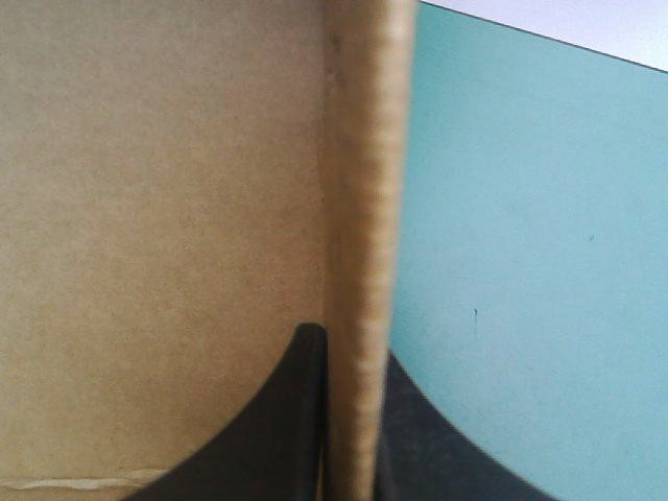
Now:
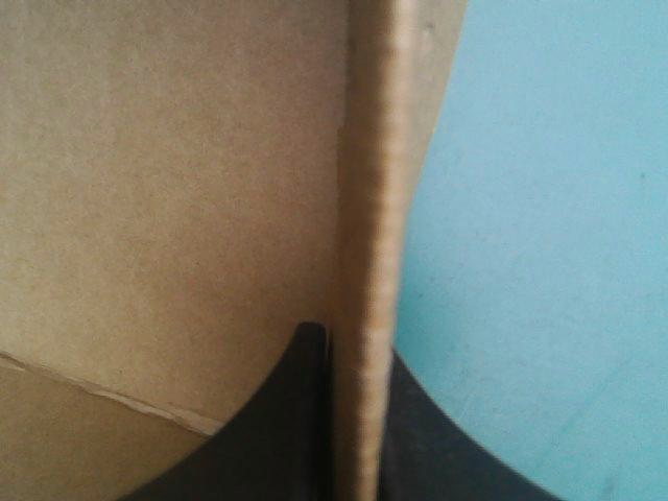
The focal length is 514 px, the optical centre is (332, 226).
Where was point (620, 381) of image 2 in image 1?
hidden
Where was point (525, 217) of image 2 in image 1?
hidden
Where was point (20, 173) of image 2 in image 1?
out of view
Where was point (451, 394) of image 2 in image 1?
hidden
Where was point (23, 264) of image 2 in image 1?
out of view
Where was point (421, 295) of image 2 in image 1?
hidden
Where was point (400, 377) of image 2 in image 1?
on the gripper
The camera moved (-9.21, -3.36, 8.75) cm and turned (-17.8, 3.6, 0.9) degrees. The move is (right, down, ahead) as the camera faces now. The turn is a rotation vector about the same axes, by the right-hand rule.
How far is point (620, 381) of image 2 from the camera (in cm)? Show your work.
Match in image 1: hidden, so can't triangulate
Depth ≈ 24.1 cm
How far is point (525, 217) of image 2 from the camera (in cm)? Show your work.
Match in image 1: hidden, so can't triangulate
Depth ≈ 25.1 cm
